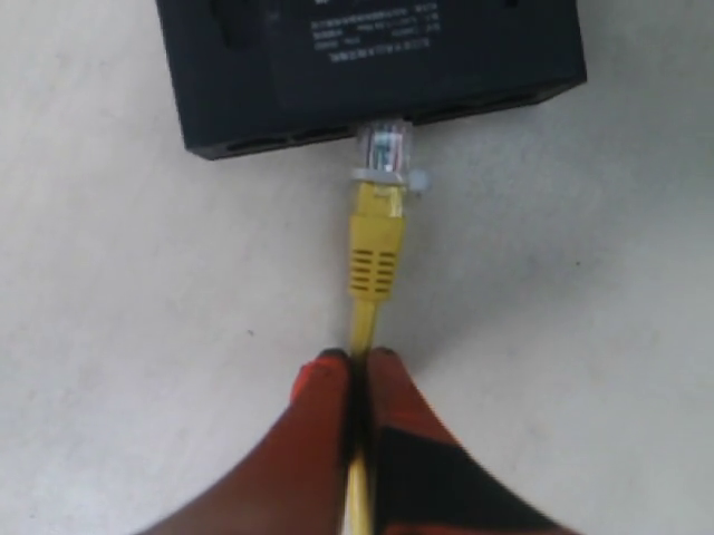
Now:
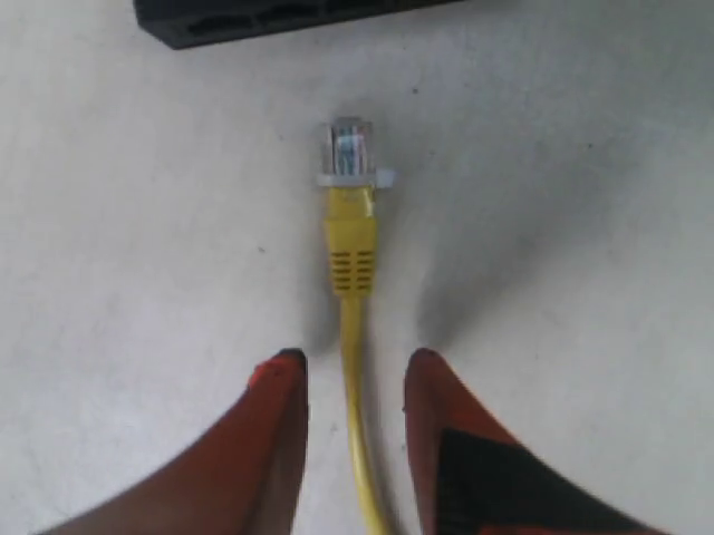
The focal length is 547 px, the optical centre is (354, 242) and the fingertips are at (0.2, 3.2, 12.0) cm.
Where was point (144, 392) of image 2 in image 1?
[109, 470]
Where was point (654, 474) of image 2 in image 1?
out of view
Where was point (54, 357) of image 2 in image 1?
[16, 425]
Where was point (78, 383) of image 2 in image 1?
[37, 456]
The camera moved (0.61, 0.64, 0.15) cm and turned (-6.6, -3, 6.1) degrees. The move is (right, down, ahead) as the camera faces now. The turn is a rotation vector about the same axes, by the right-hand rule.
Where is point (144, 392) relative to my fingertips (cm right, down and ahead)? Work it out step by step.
Same point in image 1: (109, 470)
Lens distortion: small
Corrected for the turn = (109, 470) rotated by (6.6, 3, -6.1) degrees = (172, 417)
Parallax in x = 172 - 144 = 28 px
Pixels from centre = 172 - 354 = -182 px
Depth = (focal length × move right - pixels from centre × move ahead) / parallax = (547 × 0.61 - (-182) × 0.15) / 28 = (333.67 - (-27.3)) / 28 = 360.97 / 28 = 12.9 cm
Right of the camera = (x - centre x) × depth / focal length = (144 - 354) × 12.9 / 547 = -5.0 cm
Down from the camera = (y - centre y) × depth / focal length = (392 - 242) × 12.9 / 547 = 3.5 cm
From the fingertips = (right, down, depth) - fingertips = (-5.0, 3.5, 12.9) - (0.2, 3.2, 12.0) = (-5.2, 0.3, 0.9) cm
Between the fingers? no
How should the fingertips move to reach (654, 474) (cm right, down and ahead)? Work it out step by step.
Same point in image 1: out of view, so can't triangulate
Estimated depth ≈ 14.4 cm
Right of the camera = (x - centre x) × depth / focal length = (654 - 354) × 14.4 / 547 = 7.9 cm
Down from the camera = (y - centre y) × depth / focal length = (474 - 242) × 14.4 / 547 = 6.1 cm
From the fingertips = (right, down, depth) - fingertips = (7.9, 6.1, 14.4) - (0.2, 3.2, 12.0) = (7.7, 2.9, 2.4) cm
Between the fingers? no
